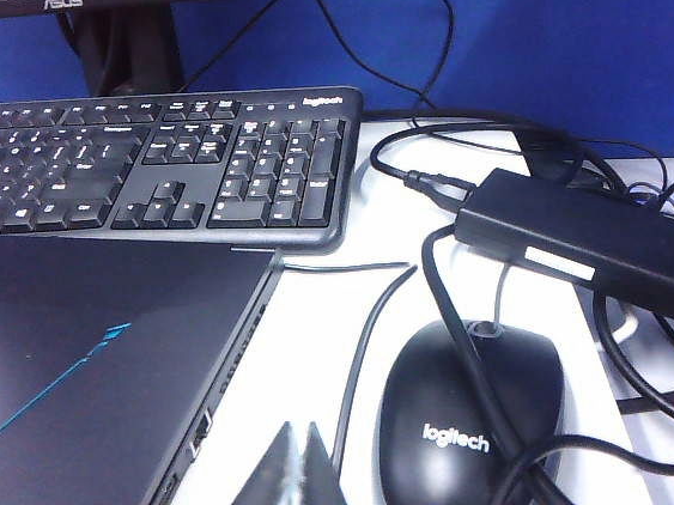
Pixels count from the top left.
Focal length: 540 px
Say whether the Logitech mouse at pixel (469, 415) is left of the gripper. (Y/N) N
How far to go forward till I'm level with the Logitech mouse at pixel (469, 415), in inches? Around 2 inches forward.
